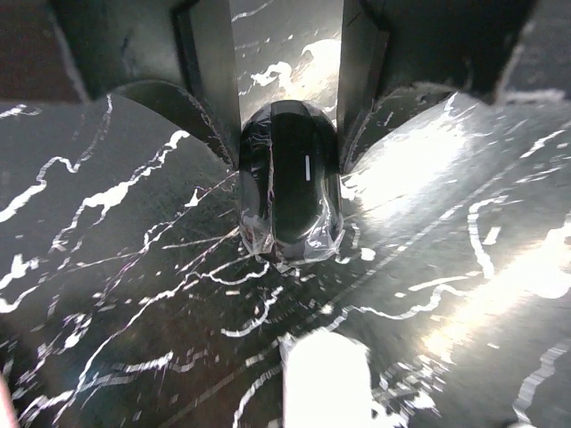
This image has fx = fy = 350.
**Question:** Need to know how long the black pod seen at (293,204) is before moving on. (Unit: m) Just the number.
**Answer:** 0.063

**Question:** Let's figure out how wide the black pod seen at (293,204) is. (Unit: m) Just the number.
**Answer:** 0.039

